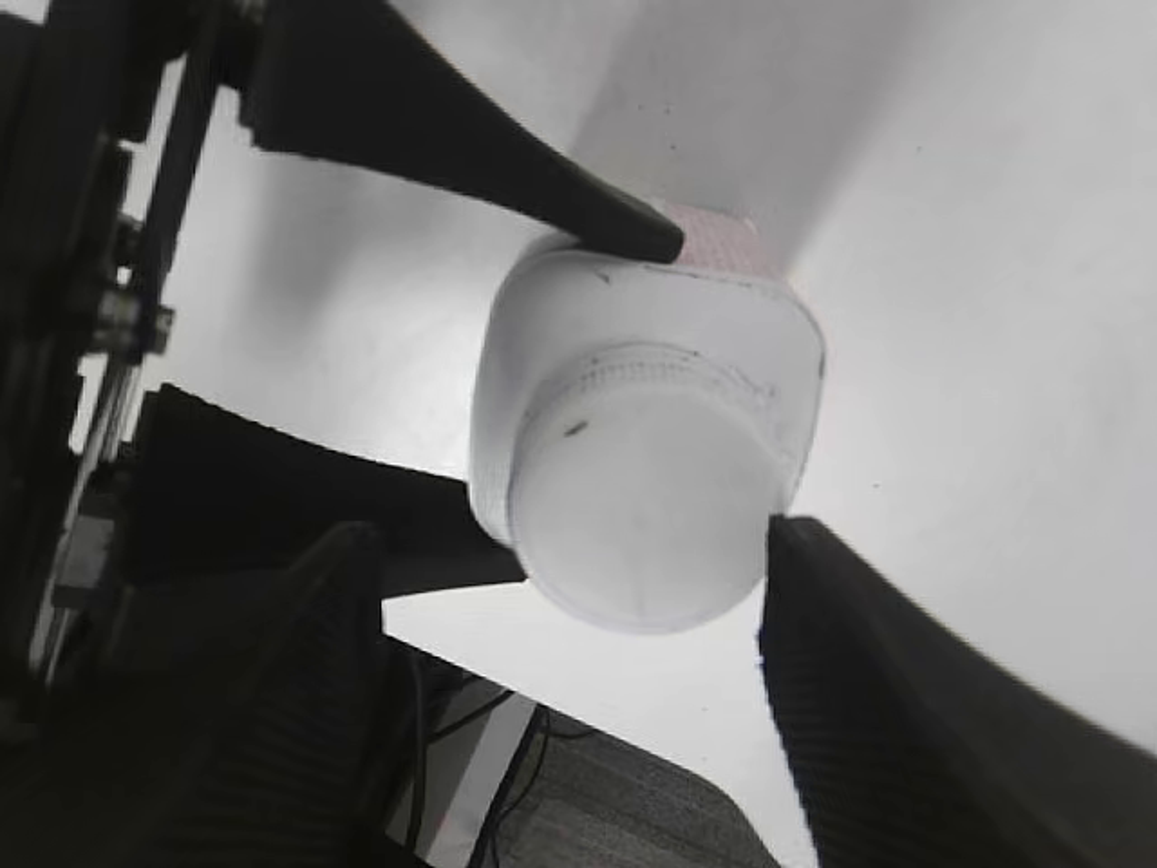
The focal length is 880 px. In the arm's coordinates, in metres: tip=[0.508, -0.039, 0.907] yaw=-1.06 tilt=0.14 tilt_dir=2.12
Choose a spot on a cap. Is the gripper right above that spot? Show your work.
Cap: at (642, 516)
Going straight down, the gripper lands at: (575, 581)
Gap right in the picture ≈ 0.009 m
Gap up in the picture ≈ 0.010 m
Picture right, in the arm's axes = (cos(yaw), sin(yaw)) = (cos(-1.06), sin(-1.06)) = (0.489, -0.872)
Picture up, in the arm's axes = (-sin(yaw), cos(yaw)) = (0.872, 0.489)
Move = gap right · picture right + gap up · picture up = 0.009 · (0.489, -0.872) + 0.010 · (0.872, 0.489) = (0.013, -0.003) m
New position = tip + move = (0.508, -0.039) + (0.013, -0.003) = (0.521, -0.042) m
Distance to move = √(0.013² + (-0.003)²) = 0.013 m
Lined up (within 0.02 m)? 0.013 < 0.02, so yes
